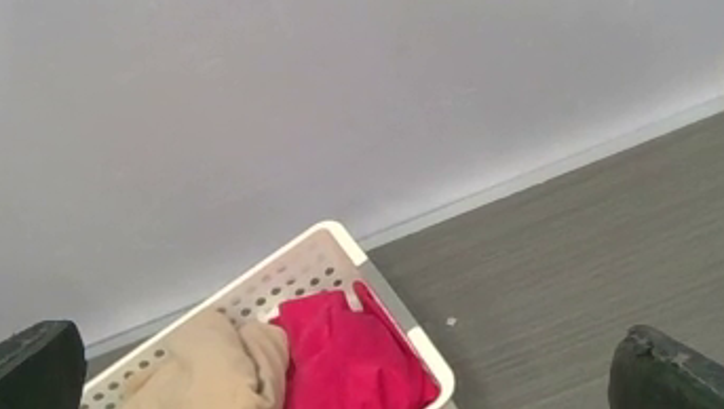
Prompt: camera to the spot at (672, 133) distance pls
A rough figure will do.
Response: 757 millimetres

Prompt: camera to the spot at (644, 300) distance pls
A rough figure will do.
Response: 663 millimetres

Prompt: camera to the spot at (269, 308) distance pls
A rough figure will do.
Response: 730 millimetres

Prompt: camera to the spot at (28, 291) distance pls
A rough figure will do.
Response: 833 millimetres

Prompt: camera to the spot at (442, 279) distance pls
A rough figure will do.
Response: 754 millimetres

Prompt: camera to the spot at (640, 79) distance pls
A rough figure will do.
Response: 754 millimetres

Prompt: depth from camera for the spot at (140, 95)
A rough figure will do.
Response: 706 millimetres

